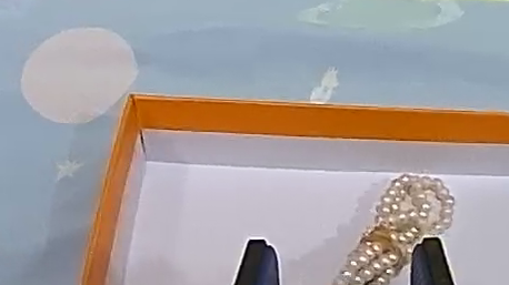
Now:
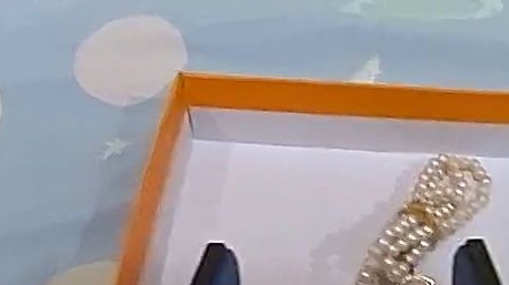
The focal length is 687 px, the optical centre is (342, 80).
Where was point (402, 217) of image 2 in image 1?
[367, 245]
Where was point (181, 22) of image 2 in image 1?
[131, 34]
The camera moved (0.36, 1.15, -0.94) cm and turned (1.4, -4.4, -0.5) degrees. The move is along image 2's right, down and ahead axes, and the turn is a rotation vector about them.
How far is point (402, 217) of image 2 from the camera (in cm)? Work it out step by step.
Match in image 1: (367, 245)
Lens distortion: small
With the camera's turn undone = (367, 245) rotated by (-1.4, 4.4, 0.5) degrees = (419, 264)
Parallax in y = 264 − 217 = 47 px
Pixels from centre = 264 − 80 = 184 px
Depth = (focal length × move down − pixels from centre × move ahead) / parallax = (687 × 1.15 − 184 × (-0.94)) / 47 = (790.05 − (-172.96)) / 47 = 963.01 / 47 = 20.5 cm
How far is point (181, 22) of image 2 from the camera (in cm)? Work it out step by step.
Match in image 1: (131, 34)
Lens distortion: too large to triangulate
Estimated depth ≈ 28.6 cm
